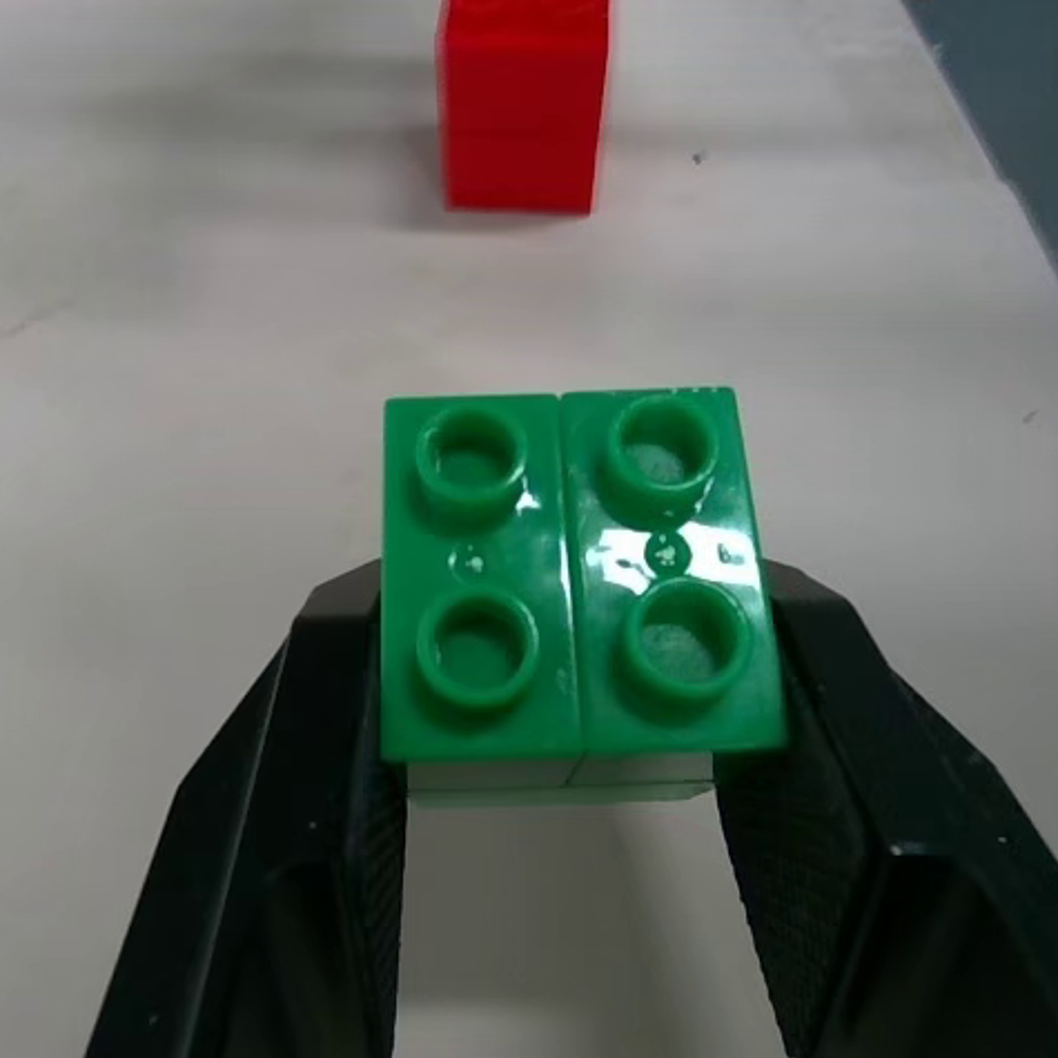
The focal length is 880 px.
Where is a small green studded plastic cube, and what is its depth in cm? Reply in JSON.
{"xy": [477, 633], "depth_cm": 7.4}
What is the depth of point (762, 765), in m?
0.077
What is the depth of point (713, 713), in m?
0.070
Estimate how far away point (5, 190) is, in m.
0.180
